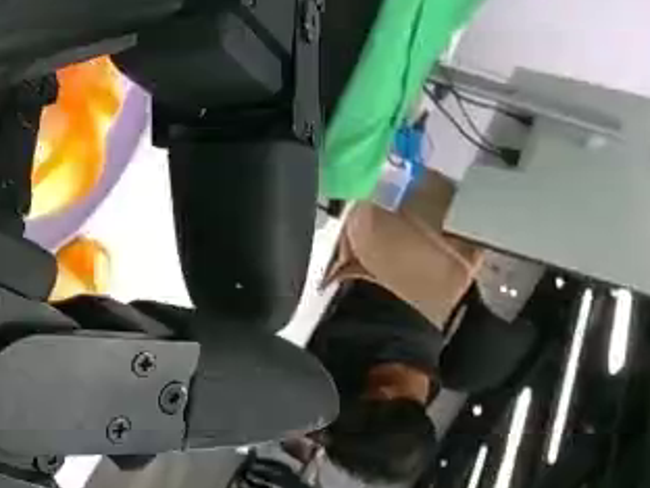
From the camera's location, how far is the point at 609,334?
5.783 metres

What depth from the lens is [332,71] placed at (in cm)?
93.5

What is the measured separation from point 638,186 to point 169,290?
0.965m

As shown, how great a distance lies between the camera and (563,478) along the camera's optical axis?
5.532m

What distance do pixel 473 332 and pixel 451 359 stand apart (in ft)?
0.296

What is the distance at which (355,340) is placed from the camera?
1.806 meters

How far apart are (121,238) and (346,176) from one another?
47.5 centimetres

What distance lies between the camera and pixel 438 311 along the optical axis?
137.9 cm

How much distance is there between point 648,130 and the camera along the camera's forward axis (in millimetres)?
1581

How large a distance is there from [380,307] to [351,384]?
0.588 ft

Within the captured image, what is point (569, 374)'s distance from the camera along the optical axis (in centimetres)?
571.4

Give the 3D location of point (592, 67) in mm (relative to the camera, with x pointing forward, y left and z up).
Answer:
(2237, -683, 458)

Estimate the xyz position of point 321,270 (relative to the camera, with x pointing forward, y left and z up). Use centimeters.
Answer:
(139.6, 0.9, -4.4)

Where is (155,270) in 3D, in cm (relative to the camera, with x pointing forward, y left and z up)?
(69.3, 14.5, -2.3)

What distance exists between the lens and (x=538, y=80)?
1.635m

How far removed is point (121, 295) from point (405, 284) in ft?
2.681

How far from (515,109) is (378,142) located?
642 mm

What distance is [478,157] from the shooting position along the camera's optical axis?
4.984ft
